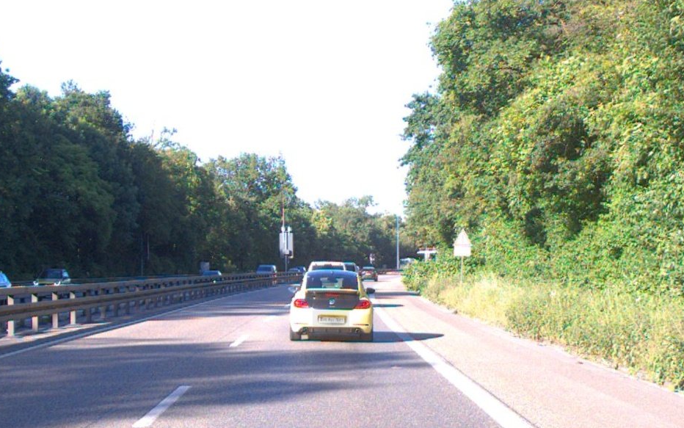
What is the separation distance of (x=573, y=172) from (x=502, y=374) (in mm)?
17141

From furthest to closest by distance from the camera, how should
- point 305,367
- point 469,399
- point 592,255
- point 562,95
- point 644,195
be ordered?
point 592,255, point 562,95, point 644,195, point 305,367, point 469,399

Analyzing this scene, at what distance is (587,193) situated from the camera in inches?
1418

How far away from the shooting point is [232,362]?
1909 centimetres

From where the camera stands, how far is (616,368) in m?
19.4

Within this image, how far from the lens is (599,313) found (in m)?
22.9

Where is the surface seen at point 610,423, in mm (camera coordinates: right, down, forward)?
(2722, 2022, 11953)

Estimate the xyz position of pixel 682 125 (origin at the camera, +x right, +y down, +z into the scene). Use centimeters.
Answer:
(734, -182, 2566)

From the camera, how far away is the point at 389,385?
15.5 m

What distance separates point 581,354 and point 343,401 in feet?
32.7

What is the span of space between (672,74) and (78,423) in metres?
17.4

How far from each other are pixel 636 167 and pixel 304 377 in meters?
17.5

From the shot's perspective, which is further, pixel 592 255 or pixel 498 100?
pixel 498 100

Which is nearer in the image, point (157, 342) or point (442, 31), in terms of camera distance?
point (157, 342)

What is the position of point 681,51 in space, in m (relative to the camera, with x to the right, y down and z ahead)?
(6.89, -3.13, 24.20)

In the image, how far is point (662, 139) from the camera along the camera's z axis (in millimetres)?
26793

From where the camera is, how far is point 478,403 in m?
13.6

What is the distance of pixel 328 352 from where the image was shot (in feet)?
70.0

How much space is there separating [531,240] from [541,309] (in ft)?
72.9

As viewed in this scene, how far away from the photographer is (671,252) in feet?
88.3

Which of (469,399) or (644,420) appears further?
(469,399)

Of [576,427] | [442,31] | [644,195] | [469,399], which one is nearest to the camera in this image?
[576,427]

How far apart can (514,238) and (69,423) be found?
4311cm
